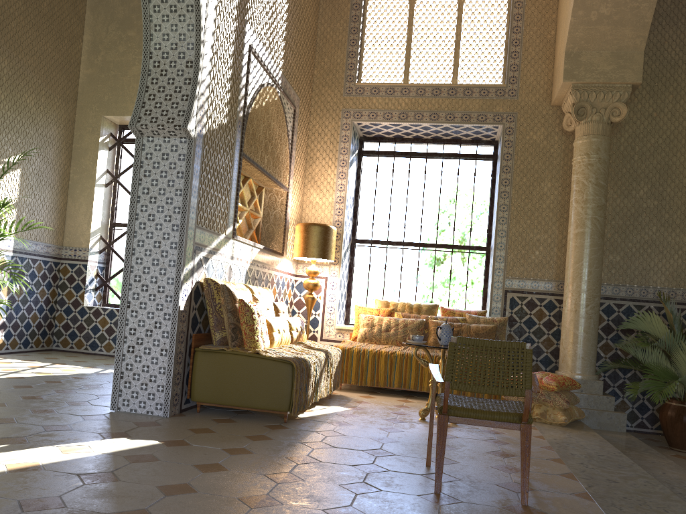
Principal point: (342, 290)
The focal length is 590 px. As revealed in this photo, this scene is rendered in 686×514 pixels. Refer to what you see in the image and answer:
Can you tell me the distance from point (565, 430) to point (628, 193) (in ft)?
16.1

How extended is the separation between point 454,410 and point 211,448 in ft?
7.23

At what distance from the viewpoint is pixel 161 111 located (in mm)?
6567

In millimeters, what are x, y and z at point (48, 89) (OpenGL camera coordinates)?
(-5773, 3940, -11631)

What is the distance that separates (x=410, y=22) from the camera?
11557mm

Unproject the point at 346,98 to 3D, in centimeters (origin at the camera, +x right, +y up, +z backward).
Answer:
(6, 372, -1147)

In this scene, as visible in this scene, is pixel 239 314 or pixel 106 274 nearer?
pixel 239 314

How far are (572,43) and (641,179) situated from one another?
270 centimetres

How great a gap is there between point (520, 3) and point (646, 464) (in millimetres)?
8379

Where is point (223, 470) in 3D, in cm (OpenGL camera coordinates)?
(-94, -142, -468)

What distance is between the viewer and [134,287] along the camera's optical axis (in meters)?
6.63

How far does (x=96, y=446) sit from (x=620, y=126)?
989 cm

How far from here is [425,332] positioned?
10390 millimetres

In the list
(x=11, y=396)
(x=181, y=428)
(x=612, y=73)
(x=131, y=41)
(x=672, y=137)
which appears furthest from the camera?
(x=131, y=41)

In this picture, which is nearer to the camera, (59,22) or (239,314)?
(239,314)

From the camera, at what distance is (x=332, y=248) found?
10.5 metres

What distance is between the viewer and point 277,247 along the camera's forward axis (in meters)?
10.3

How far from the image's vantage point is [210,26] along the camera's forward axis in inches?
270

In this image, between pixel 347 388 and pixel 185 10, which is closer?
pixel 185 10

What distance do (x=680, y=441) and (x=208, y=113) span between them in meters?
8.09

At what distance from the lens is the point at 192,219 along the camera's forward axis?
6762 millimetres

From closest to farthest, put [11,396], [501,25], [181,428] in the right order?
[181,428]
[11,396]
[501,25]

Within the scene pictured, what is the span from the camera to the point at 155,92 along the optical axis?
665cm
